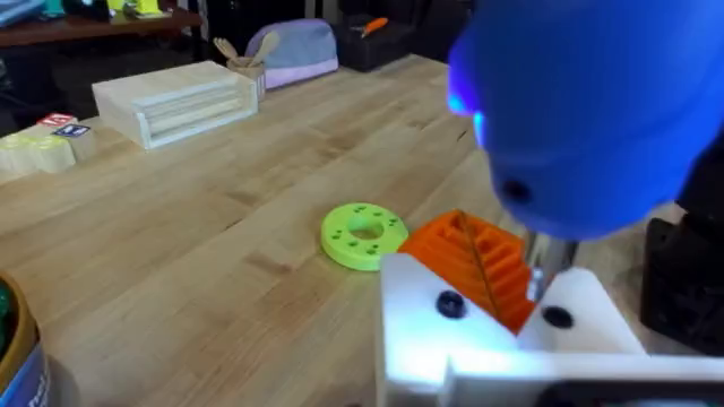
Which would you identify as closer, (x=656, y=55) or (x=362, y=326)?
(x=656, y=55)

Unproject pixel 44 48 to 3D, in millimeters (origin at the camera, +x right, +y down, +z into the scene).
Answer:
(-999, -508, 1309)

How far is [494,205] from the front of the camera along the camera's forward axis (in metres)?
0.524

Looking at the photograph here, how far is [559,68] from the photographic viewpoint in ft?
0.270

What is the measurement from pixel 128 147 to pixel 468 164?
0.468 meters

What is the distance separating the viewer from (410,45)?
100.5 centimetres

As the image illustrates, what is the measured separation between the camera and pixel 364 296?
377 millimetres

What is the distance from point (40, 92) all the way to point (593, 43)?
1736 millimetres

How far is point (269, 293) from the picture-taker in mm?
369

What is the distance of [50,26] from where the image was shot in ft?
4.310

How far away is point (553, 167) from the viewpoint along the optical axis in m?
0.094

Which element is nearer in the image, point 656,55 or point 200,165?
point 656,55

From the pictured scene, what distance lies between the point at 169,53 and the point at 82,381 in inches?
135.73

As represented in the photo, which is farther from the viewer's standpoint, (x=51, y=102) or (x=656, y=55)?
(x=51, y=102)

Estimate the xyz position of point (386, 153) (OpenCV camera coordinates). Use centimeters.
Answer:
(4.0, -8.0, 60.3)

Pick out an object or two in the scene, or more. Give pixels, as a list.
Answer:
- white holder (487,356)
- dark screw (556,317)

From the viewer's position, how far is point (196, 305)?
34.9 centimetres

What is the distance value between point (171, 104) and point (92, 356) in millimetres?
362
